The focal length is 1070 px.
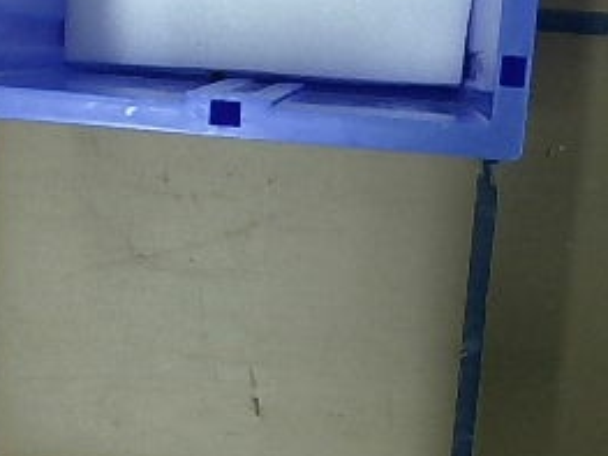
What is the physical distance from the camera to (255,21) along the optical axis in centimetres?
47.2

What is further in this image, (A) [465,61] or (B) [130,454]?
(B) [130,454]

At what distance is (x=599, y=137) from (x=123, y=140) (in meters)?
0.222

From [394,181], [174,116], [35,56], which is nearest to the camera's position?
[174,116]

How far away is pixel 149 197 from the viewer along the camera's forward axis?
0.512 m

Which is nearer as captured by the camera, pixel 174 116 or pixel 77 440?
pixel 174 116

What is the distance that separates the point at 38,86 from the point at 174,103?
54 millimetres

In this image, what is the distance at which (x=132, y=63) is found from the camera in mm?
476

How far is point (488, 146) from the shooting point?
35.3 cm

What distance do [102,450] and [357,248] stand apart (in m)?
0.163

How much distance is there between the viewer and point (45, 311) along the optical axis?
526mm

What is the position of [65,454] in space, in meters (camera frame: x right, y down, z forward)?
(-0.118, 0.113, 0.539)

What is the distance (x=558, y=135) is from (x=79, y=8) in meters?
0.222

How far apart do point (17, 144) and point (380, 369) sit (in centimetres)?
20.2

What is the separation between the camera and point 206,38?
47.4 cm

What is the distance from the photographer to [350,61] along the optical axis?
0.473 m

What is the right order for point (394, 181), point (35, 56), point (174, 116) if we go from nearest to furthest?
point (174, 116) → point (35, 56) → point (394, 181)

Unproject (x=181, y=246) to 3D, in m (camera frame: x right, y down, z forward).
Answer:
(-0.058, 0.009, 0.515)

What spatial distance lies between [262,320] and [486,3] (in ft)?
0.634

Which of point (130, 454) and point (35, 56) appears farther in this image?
point (130, 454)

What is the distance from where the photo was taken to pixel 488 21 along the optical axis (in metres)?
0.391

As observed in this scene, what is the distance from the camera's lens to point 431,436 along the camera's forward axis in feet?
1.711

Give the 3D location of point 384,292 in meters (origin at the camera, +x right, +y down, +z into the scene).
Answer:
(0.039, 0.031, 0.510)
